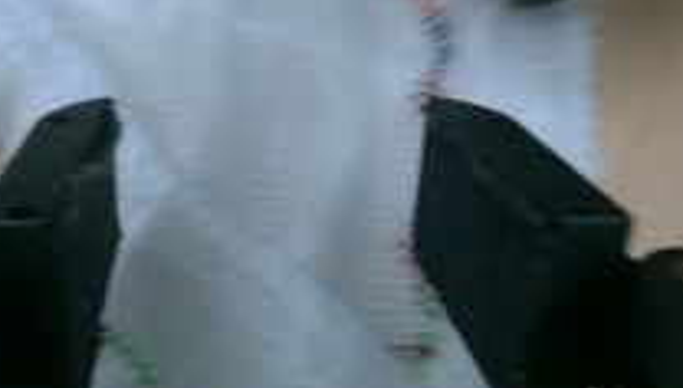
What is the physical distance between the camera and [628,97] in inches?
5.36

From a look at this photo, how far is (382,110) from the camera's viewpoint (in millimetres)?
128

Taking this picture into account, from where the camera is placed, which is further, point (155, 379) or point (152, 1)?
point (152, 1)

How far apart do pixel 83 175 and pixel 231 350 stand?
0.041m

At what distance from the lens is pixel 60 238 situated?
0.069 meters

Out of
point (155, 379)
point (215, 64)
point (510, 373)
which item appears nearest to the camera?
point (510, 373)

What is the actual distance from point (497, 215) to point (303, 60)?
5.8 centimetres

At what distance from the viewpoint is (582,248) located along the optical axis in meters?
0.075

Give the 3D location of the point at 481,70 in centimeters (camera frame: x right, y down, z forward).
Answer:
(2.4, -2.2, 13.3)

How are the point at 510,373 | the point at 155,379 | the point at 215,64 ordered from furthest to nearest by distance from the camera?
the point at 215,64
the point at 155,379
the point at 510,373

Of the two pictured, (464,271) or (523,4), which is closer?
(464,271)

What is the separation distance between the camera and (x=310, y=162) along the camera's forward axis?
122 millimetres

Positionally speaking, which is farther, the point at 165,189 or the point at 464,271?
the point at 165,189

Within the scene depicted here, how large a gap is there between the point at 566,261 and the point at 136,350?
0.205 ft

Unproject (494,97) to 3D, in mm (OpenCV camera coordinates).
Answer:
(26, -17, 132)

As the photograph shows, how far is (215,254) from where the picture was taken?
112 mm

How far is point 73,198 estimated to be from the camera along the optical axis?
0.074m

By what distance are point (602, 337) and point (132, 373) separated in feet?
0.213

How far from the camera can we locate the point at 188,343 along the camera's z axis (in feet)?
0.354

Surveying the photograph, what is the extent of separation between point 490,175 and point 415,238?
0.089 feet

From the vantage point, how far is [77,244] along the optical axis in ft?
0.245

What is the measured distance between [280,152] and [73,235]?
0.174 feet

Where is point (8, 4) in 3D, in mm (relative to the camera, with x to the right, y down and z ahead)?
(-63, -36, 126)
